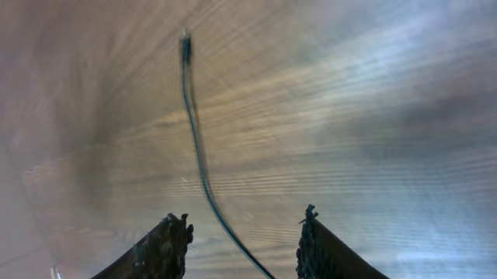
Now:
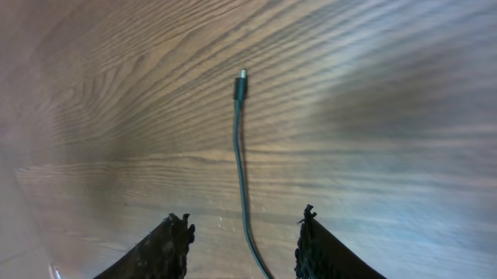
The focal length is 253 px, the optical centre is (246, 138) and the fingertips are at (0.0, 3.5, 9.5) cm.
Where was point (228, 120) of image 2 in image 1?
[178, 81]
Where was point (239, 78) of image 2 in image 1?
[183, 37]
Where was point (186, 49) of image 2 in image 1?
[145, 25]
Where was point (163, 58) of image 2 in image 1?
[129, 37]
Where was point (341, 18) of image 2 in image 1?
out of view
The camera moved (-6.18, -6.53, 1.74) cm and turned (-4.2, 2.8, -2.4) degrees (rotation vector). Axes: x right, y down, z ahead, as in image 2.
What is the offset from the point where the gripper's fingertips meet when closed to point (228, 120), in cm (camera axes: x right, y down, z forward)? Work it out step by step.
Same point in image 1: (178, 81)
Lens distortion: small
Without the rotation = (178, 81) rotated by (4.2, -2.8, 2.4) degrees = (166, 57)
Disparity in y = 57 - 120 = -63 px
Pixels from centre = 57 - 138 = -81 px
Depth = (focal length * move down - pixels from centre * move ahead) / disparity = (253 * (-6.53) - (-81) * 1.74) / (-63) = (-1652.09 - (-140.94)) / (-63) = -1511.15 / (-63) = 24.0 cm
Right of the camera = (x - centre x) * depth / focal length = (228 - 246) * 24.0 / 253 = -1.7 cm
Down from the camera = (y - centre y) * depth / focal length = (120 - 138) * 24.0 / 253 = -1.7 cm
Offset = (right, down, depth) - fingertips = (-1.7, -1.7, 24.0) - (0.0, 3.5, 9.5) = (-1.7, -5.2, 14.5) cm
Between the fingers? no
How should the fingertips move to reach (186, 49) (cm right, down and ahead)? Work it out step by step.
Same point in image 1: (145, 25)
Lens distortion: small
Without the rotation = (145, 25) rotated by (4.2, -2.8, 2.4) degrees = (132, -5)
Disparity in x = 132 - 186 = -54 px
Pixels from centre = 132 - 246 = -114 px
Depth = (focal length * move right - pixels from centre * move ahead) / disparity = (253 * (-6.18) - (-114) * 1.74) / (-54) = (-1563.54 - (-198.36)) / (-54) = -1365.18 / (-54) = 25.3 cm
Right of the camera = (x - centre x) * depth / focal length = (186 - 246) * 25.3 / 253 = -6.0 cm
Down from the camera = (y - centre y) * depth / focal length = (49 - 138) * 25.3 / 253 = -8.9 cm
Offset = (right, down, depth) - fingertips = (-6.0, -8.9, 25.3) - (0.0, 3.5, 9.5) = (-6.0, -12.4, 15.8) cm
Between the fingers? no
